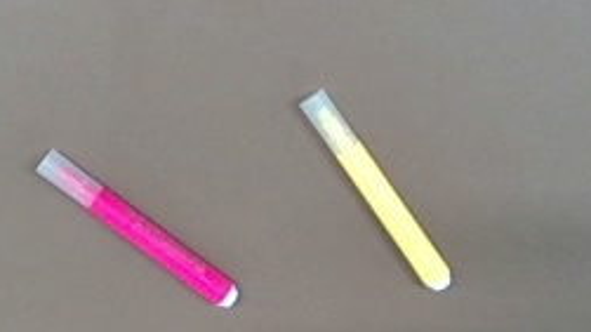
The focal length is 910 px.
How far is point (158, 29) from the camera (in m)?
0.493
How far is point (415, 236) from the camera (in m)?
0.509
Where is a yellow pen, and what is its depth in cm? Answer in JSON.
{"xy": [354, 156], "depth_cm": 50.0}
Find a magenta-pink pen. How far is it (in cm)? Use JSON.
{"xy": [102, 203], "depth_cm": 50.6}
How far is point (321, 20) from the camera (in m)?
0.492
